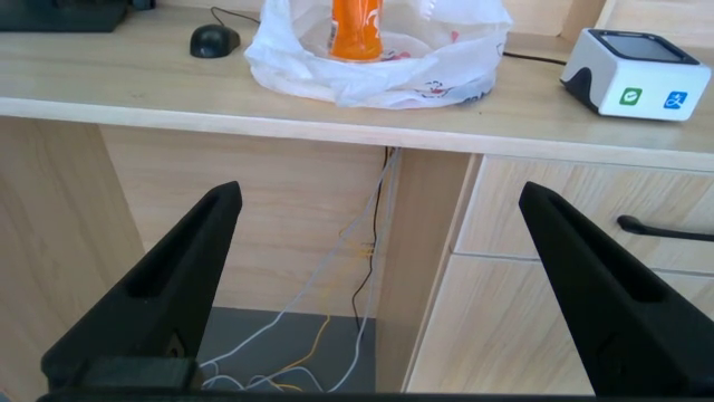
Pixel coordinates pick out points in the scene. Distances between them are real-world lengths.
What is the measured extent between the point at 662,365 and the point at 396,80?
0.295 meters

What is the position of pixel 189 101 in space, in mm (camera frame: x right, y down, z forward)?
(-165, -108, 366)

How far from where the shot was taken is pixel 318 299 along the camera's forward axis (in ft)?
3.887

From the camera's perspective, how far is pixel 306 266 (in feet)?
3.604

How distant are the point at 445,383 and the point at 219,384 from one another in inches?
29.48

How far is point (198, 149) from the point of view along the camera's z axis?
2.861ft

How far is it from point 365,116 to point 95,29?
1.503 ft

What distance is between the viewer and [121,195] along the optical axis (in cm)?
95.1

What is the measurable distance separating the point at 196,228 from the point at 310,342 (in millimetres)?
1119

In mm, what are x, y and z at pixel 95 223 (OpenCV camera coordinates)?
(-612, 37, 861)

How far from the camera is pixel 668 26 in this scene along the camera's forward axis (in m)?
0.644

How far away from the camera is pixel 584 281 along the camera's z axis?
95 mm

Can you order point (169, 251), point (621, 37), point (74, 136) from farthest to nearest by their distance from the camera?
point (74, 136) > point (621, 37) > point (169, 251)

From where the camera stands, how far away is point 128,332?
7.0 centimetres

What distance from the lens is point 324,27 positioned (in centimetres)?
44.7

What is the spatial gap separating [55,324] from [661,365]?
103.1 centimetres

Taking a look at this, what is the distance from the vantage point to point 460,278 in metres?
0.459

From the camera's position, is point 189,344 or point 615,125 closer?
point 189,344

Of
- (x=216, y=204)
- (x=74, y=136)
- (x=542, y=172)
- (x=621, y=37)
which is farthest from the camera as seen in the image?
(x=74, y=136)

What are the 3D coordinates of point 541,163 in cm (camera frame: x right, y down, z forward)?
(18.2, -4.3, 34.9)

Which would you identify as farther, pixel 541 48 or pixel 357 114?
pixel 541 48

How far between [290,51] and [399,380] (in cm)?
59.3

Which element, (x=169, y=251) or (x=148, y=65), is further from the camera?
(x=148, y=65)
